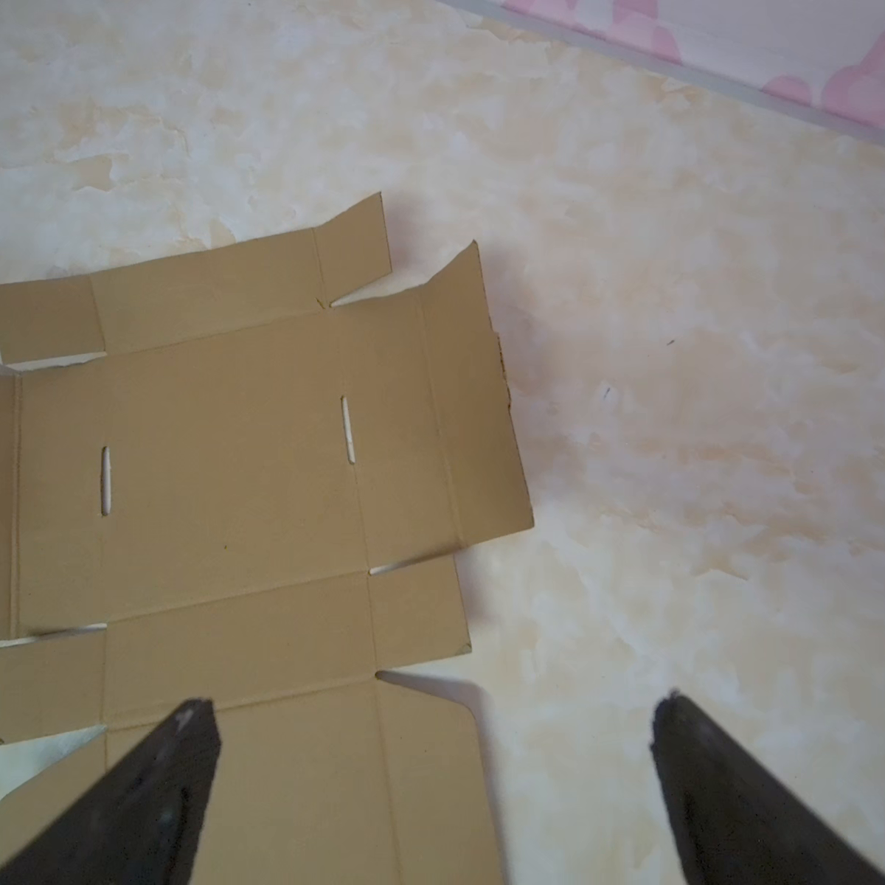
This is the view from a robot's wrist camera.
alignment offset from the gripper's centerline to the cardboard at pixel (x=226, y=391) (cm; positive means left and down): [12.8, 2.1]
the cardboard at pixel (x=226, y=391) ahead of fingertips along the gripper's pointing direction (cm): 22.2
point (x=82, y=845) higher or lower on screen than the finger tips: lower
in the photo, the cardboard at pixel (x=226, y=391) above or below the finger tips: above
